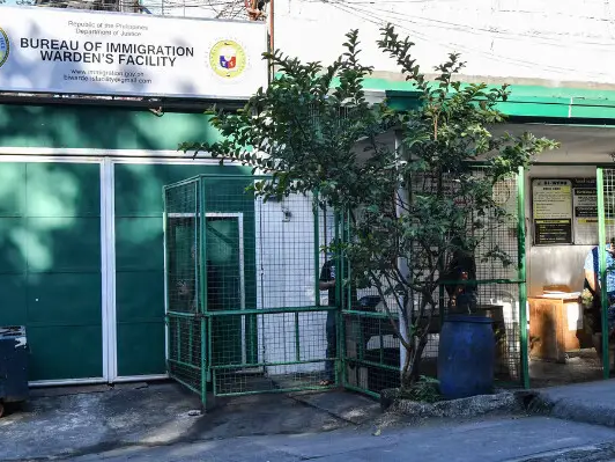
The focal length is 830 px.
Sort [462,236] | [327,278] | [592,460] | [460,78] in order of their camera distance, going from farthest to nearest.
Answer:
[460,78]
[327,278]
[462,236]
[592,460]

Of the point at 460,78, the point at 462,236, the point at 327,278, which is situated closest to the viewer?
the point at 462,236

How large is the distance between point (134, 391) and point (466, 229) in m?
4.61

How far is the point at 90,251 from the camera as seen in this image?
10400 mm

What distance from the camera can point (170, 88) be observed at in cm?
1059

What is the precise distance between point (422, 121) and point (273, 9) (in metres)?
4.83

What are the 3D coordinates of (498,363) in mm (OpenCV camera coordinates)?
(2018, 1390, 8763)

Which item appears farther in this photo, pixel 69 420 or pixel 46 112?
pixel 46 112

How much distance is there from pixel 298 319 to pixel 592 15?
29.6ft

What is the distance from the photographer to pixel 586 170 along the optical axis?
13206mm

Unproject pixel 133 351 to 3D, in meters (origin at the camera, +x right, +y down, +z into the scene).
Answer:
(-2.18, 1.51, 10.48)

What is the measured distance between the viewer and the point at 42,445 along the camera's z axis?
782cm

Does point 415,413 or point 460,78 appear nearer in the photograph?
point 415,413

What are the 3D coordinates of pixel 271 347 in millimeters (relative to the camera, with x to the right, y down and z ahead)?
(-437, 1402, 10025)

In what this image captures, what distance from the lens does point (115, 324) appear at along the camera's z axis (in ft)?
34.2

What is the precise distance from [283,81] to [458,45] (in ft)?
24.1

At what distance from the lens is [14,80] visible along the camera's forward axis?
10039mm

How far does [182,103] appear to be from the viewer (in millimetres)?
10733

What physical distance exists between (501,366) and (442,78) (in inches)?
122

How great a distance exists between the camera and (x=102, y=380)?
34.0 feet

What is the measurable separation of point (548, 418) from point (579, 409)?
333 mm

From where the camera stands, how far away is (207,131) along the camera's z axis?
35.6 ft

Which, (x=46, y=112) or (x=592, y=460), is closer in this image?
(x=592, y=460)
